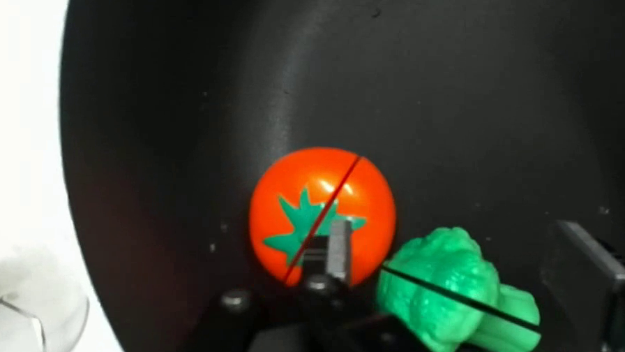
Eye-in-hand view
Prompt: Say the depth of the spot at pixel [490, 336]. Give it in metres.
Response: roughly 0.183 metres

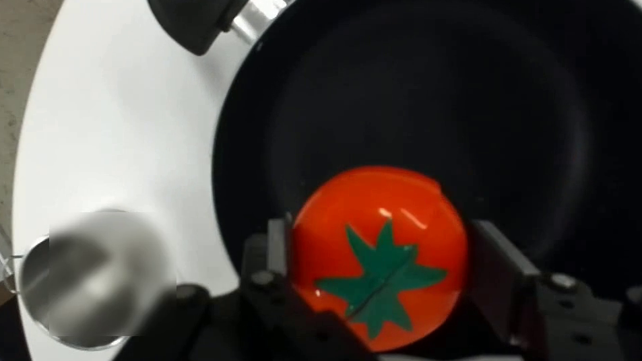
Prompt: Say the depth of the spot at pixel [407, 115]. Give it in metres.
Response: roughly 0.357 metres

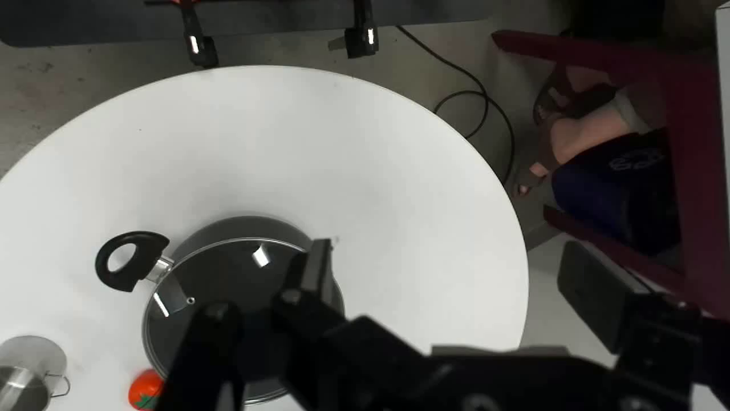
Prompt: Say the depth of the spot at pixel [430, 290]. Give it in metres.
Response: roughly 0.708 metres

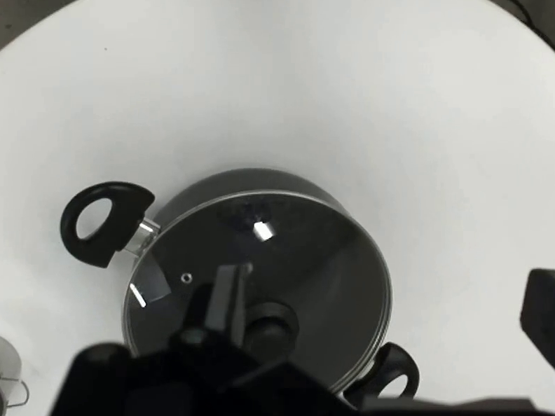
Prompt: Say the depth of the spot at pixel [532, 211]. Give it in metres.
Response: roughly 0.590 metres

